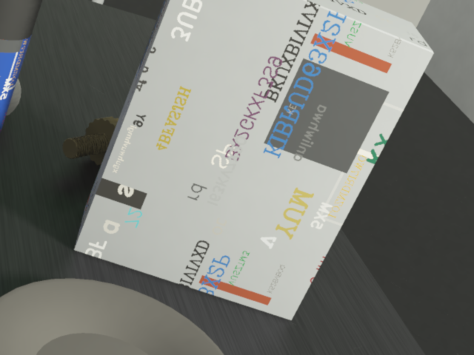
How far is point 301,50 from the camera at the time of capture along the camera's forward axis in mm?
509

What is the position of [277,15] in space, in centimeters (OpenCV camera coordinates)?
(2.3, -9.3, 50.0)

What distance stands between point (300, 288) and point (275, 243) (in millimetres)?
40

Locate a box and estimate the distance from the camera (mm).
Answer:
[249, 143], 535 mm

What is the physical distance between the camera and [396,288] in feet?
8.964

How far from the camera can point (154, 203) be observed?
1.811 feet

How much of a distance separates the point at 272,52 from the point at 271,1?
3.1cm

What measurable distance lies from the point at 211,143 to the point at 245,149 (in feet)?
0.071

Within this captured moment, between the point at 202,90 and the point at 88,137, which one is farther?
the point at 88,137

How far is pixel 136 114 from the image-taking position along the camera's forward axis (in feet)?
1.720

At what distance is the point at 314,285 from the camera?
2.145ft

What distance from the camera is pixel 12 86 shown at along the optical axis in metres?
0.550

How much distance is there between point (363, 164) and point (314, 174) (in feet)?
0.102

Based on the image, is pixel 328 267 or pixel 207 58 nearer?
pixel 207 58

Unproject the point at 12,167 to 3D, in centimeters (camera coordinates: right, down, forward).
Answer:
(-16.3, -0.7, 62.7)

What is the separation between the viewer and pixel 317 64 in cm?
51.4

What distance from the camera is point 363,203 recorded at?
10.597 feet

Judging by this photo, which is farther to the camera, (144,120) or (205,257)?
(205,257)
